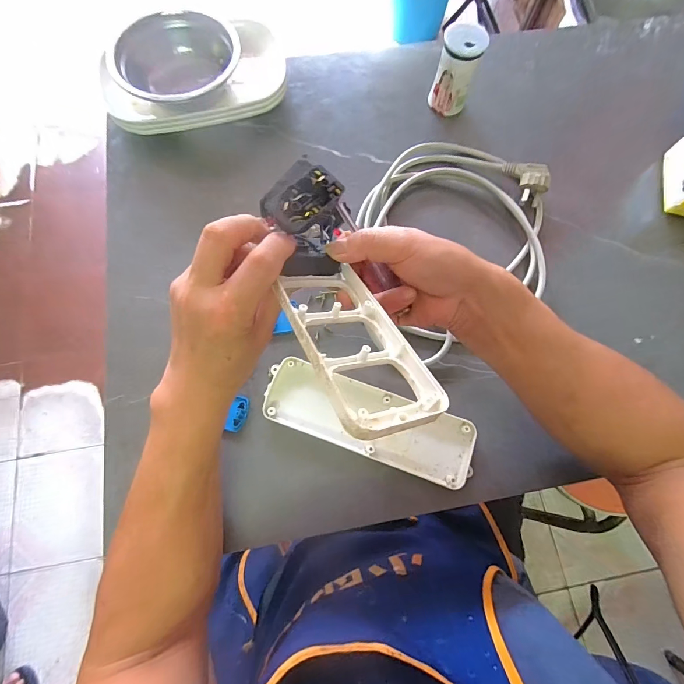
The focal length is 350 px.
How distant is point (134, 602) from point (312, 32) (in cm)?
198.5

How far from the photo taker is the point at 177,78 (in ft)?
1.398

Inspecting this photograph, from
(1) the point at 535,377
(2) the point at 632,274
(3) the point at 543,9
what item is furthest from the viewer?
(3) the point at 543,9

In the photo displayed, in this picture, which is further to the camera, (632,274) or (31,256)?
(31,256)

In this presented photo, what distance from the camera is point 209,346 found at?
234 millimetres

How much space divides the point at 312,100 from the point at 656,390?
0.497 m

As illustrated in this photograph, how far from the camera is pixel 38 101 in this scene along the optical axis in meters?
1.282

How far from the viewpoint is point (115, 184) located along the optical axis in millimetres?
416

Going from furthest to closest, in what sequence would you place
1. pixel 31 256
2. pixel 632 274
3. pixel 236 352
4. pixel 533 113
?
pixel 31 256 > pixel 533 113 > pixel 632 274 > pixel 236 352

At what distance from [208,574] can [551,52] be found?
74.8cm

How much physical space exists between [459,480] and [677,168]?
450mm

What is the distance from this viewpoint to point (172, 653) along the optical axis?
0.248 meters

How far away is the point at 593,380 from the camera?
26.5 centimetres

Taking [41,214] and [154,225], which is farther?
[41,214]

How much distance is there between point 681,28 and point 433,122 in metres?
0.416

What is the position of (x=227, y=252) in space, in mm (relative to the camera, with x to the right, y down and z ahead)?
(-74, -58, 227)

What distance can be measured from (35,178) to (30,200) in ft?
0.263

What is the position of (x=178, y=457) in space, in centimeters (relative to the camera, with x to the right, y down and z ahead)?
(-12.1, 8.5, 25.8)

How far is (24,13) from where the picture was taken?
1.164m

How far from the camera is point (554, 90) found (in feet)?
1.583

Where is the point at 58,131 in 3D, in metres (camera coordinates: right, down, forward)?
(-1.065, -0.789, 1.315)

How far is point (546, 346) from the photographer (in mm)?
270
